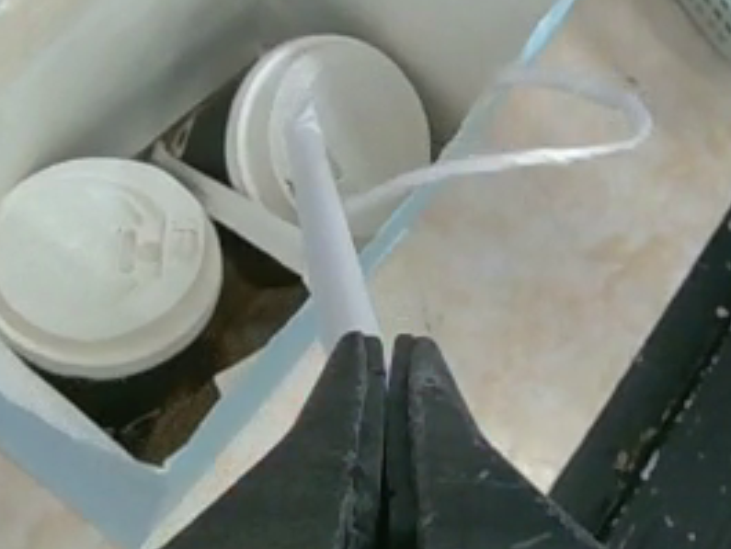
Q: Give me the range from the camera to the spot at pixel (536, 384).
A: About 60.6 cm.
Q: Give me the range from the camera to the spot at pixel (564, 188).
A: About 64.5 cm.
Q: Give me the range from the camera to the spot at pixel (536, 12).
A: About 40.8 cm.
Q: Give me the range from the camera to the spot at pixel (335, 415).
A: About 11.4 cm.
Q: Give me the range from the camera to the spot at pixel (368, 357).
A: About 13.4 cm.
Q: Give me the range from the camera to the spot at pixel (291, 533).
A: About 8.6 cm.
